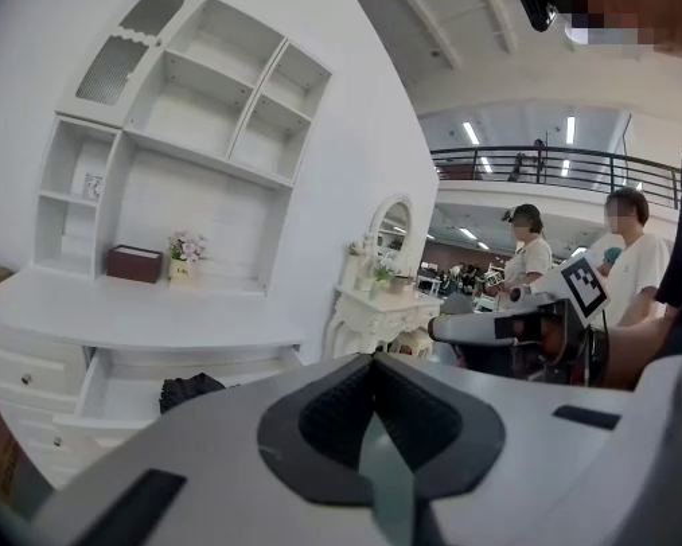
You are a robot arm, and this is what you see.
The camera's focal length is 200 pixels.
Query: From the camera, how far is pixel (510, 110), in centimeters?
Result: 281.1 cm
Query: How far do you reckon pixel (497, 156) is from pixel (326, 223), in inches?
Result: 166.0 in
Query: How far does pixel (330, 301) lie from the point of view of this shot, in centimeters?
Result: 148.8 cm
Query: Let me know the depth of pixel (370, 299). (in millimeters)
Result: 1325 mm
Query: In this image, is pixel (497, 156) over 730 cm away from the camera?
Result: no
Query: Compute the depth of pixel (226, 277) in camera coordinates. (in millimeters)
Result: 963 mm
